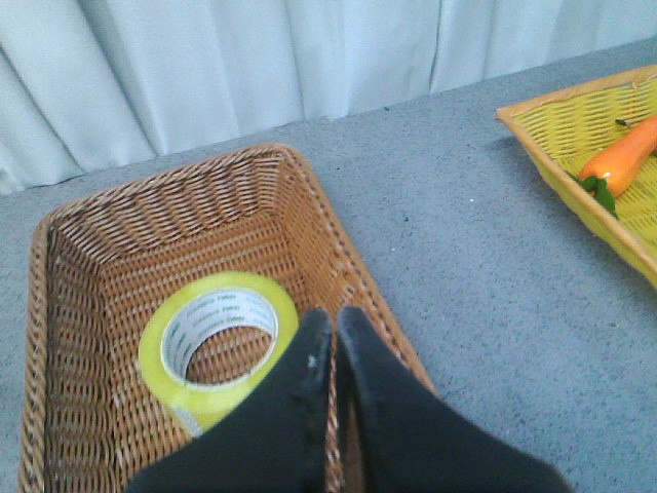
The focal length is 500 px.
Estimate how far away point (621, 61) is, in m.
0.658
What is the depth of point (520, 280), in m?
0.438
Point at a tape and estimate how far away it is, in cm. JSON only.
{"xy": [216, 303], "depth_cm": 38.0}
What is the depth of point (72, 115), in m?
0.514
